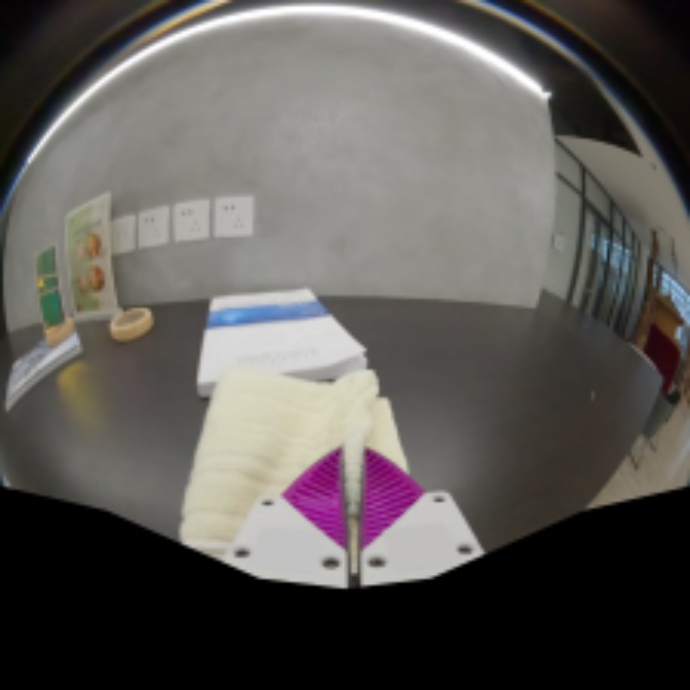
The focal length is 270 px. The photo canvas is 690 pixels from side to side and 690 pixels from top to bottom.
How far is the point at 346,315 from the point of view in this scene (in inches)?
20.94

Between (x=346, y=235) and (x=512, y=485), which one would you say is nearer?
(x=512, y=485)

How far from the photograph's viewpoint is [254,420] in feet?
0.68

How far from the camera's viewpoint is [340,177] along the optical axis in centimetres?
50.2

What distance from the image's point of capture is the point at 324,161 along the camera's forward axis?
1.569 feet

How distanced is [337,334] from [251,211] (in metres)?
0.34

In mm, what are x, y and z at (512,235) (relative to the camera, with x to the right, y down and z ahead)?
(502, -326, 644)

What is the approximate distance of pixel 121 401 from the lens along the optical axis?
0.809 feet

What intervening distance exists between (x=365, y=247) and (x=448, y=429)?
0.45m

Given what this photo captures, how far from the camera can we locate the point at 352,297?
64.0 cm

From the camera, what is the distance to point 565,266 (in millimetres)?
2912

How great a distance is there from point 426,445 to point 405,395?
0.08 meters

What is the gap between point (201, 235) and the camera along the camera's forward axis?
0.49m

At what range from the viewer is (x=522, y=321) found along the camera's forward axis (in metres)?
0.62

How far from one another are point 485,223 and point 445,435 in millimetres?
617

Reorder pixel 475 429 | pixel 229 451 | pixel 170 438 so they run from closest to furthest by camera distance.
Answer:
pixel 229 451 < pixel 170 438 < pixel 475 429

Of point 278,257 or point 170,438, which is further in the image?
point 278,257

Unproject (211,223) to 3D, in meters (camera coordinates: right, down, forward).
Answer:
(-0.289, -0.260, 0.485)

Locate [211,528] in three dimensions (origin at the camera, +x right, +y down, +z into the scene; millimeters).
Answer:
(-60, 82, 87)

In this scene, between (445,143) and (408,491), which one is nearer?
(408,491)

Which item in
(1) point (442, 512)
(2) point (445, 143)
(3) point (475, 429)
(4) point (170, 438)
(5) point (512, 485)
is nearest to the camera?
(1) point (442, 512)

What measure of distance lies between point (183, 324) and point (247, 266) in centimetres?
19.4

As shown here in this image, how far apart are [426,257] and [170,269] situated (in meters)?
0.62
